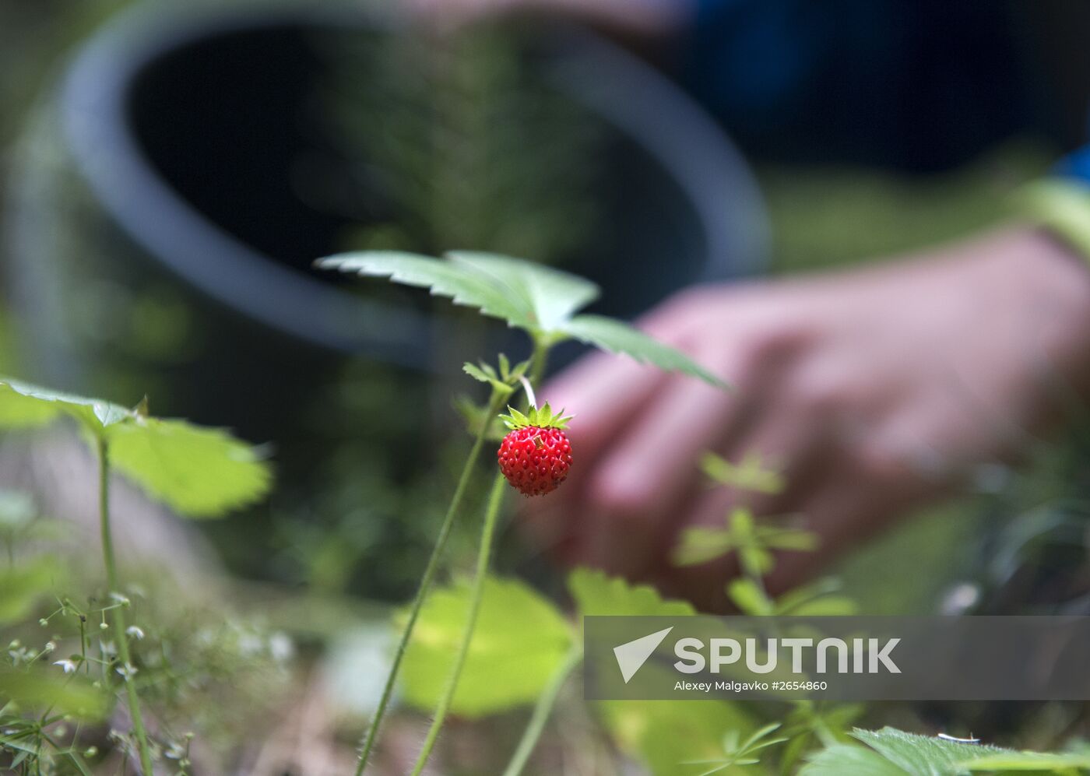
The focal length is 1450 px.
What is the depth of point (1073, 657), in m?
0.289
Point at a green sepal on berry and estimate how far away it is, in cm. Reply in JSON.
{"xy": [536, 419], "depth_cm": 22.3}
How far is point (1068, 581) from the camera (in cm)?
31.8
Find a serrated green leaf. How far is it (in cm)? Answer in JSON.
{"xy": [439, 281], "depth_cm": 24.6}
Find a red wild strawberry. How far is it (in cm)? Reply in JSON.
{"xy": [536, 451], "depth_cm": 22.3}
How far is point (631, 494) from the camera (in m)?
0.369
